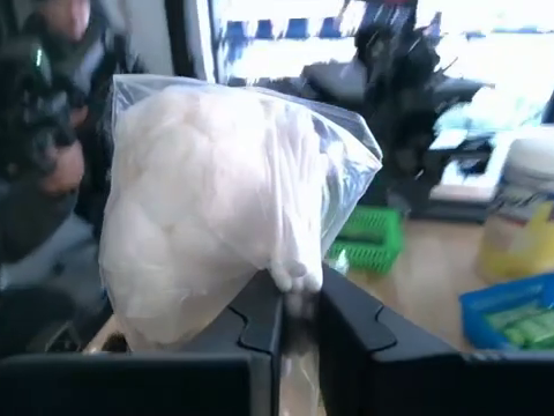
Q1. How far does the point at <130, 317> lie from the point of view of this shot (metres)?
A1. It's 0.112 metres away.

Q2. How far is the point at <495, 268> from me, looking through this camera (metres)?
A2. Looks like 0.546 metres.

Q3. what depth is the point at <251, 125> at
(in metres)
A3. Depth: 0.117 metres.

